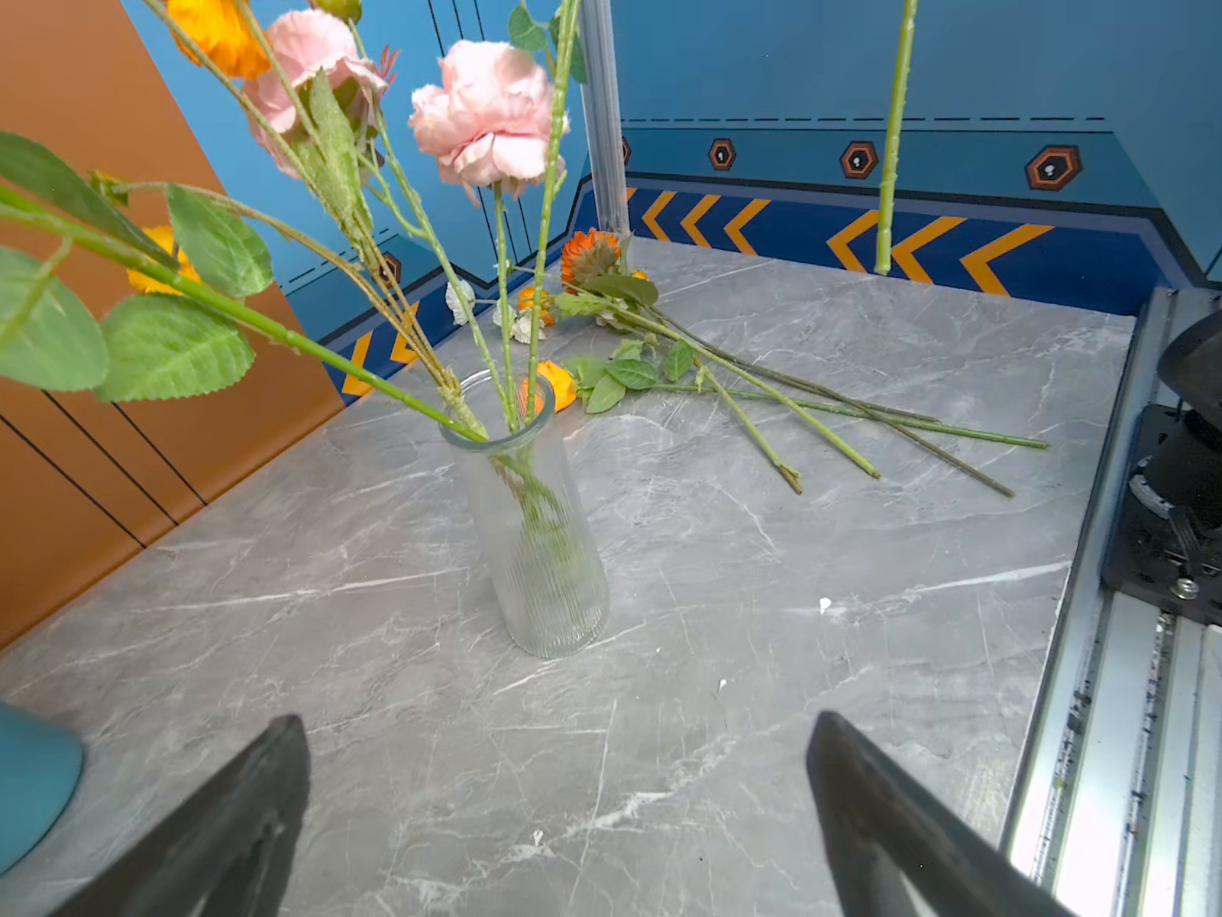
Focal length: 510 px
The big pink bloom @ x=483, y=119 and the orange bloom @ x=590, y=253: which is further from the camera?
the orange bloom
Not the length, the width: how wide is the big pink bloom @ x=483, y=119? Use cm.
6.7 cm
